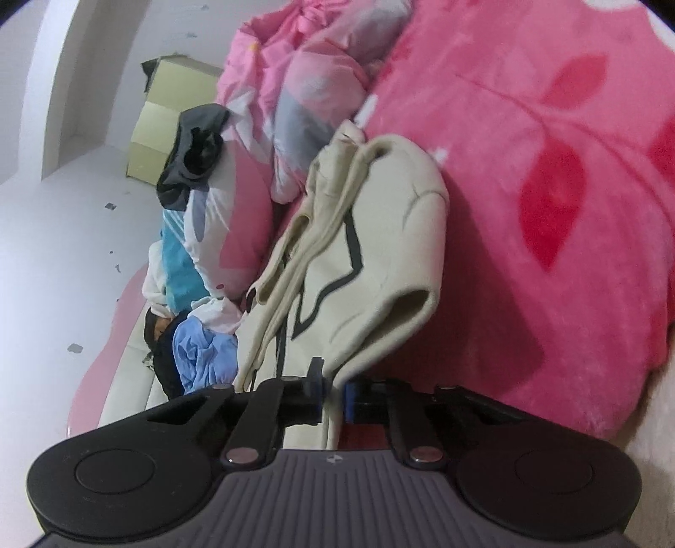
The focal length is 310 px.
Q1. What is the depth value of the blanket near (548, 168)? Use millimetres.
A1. roughly 108 millimetres

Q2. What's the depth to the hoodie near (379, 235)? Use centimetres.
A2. roughly 23.7 centimetres

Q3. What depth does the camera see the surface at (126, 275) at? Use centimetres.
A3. roughly 160.1 centimetres

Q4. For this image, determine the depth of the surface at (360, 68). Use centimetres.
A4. roughly 46.7 centimetres

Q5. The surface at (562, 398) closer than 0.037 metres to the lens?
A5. no

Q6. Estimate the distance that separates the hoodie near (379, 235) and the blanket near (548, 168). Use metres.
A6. roughly 0.143 metres

